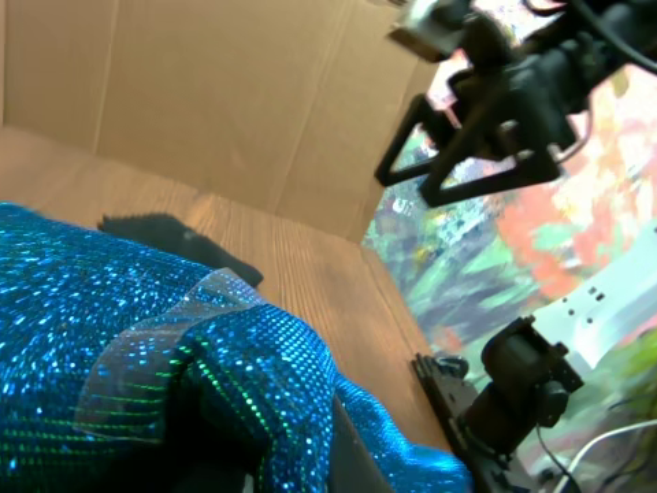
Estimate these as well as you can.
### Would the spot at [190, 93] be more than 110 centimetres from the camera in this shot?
no

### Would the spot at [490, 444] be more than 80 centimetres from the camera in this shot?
no

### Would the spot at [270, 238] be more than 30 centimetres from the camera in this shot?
yes

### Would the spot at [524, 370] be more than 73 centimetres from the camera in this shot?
no

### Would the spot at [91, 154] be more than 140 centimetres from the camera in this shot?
no

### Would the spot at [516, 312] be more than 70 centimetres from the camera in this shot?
yes

